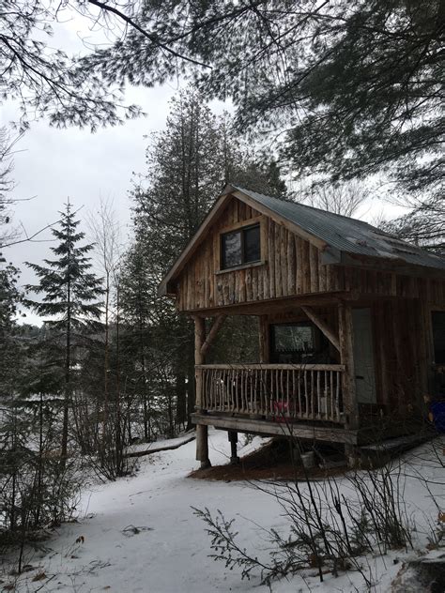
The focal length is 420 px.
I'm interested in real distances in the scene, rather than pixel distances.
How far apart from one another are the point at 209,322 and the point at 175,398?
605 cm

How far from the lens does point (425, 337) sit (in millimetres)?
9203

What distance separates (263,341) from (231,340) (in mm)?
6861

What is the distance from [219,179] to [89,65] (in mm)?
13704

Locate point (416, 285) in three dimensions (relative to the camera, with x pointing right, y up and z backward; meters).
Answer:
(4.12, 0.23, -8.98)

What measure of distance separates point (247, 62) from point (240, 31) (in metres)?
0.43

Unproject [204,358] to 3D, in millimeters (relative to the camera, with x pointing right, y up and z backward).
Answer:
(-464, -1584, -10727)

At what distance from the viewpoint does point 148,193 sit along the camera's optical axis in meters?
17.9

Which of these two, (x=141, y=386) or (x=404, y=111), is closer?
(x=404, y=111)

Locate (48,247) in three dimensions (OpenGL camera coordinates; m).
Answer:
(-7.05, 1.99, -17.11)

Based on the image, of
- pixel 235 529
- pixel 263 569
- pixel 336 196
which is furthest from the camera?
pixel 336 196

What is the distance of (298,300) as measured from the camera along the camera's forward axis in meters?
8.64

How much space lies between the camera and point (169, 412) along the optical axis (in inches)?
737

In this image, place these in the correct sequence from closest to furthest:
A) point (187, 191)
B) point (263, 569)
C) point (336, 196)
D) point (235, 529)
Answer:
1. point (263, 569)
2. point (235, 529)
3. point (187, 191)
4. point (336, 196)

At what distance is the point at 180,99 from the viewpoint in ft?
58.7

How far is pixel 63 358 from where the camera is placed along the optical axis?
56.7ft

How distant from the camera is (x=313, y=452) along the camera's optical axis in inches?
326

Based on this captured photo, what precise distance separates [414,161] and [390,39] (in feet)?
17.4

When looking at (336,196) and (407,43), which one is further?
(336,196)

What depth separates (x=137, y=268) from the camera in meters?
18.7

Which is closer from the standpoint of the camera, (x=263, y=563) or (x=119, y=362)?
(x=263, y=563)

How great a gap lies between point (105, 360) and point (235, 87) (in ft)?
39.1

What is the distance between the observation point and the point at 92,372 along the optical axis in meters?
17.1
